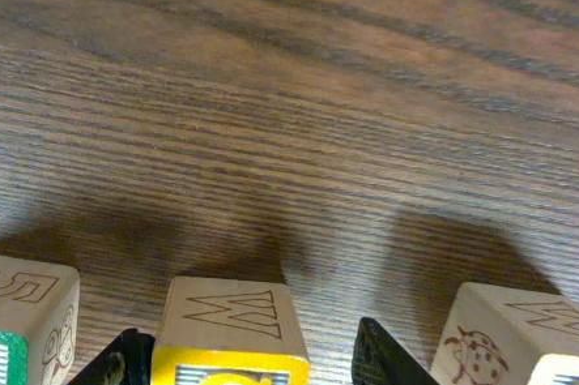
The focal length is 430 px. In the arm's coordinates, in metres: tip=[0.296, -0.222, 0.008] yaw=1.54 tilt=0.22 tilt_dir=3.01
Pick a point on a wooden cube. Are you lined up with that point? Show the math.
Wooden cube: at (539, 368)
Going straight down, the gripper lands at: (234, 351)
Offset right in the image ≈ 0.061 m
Offset up in the image ≈ 0.005 m, ignoring height (the point only appears below the landing spot because of the viewpoint)
Image right, in the arm's axes = (cos(yaw), sin(yaw)) = (cos(1.54), sin(1.54)) = (0.031, 1.000)
Image up, in the arm's axes = (-sin(yaw), cos(yaw)) = (-1.000, 0.031)
Move = offset right × image right + offset up × image up = 0.061 × (0.031, 1.000) + 0.005 × (-1.000, 0.031) = (-0.003, 0.061) m
New position = tip + move = (0.296, -0.222) + (-0.003, 0.061) = (0.293, -0.161) m
Distance to move = √((-0.003)² + 0.061²) = 0.061 m
Lined up (within 0.02 m)? 0.061 ≥ 0.02, so no
